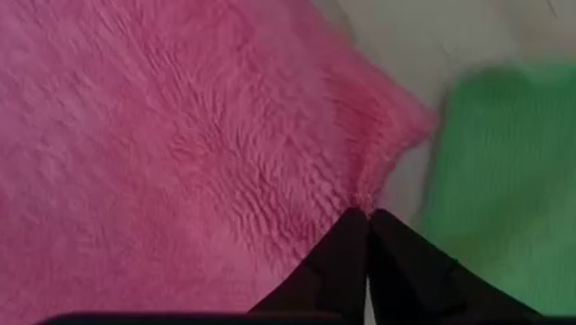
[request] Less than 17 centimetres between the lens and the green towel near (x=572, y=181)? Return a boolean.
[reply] True
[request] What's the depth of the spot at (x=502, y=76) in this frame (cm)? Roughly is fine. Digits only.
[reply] 13
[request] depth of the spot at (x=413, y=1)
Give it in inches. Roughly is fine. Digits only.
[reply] 5
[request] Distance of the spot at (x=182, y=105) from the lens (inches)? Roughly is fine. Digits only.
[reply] 6
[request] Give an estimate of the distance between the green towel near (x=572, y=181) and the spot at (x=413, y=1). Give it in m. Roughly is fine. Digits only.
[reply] 0.08
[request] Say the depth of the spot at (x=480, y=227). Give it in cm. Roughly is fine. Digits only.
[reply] 13
